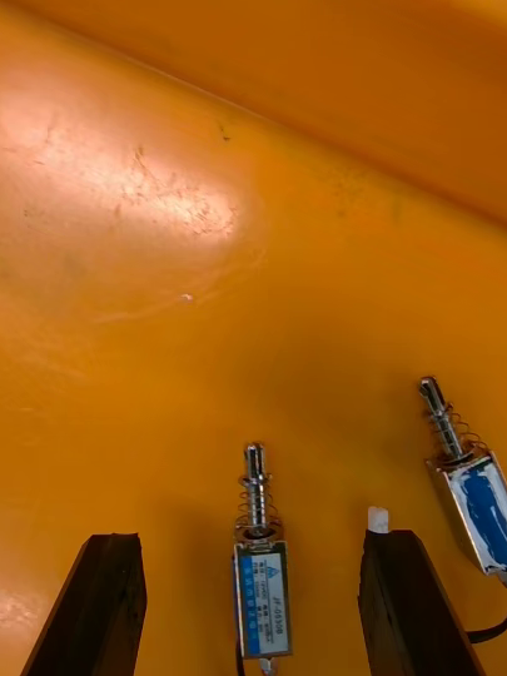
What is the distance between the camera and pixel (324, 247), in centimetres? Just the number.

13.7

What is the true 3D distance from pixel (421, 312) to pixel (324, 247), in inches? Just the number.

1.3

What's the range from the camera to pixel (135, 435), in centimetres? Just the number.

13.8

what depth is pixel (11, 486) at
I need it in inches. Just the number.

5.4

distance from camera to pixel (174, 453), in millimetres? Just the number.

139

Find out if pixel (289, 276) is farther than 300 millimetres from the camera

nope

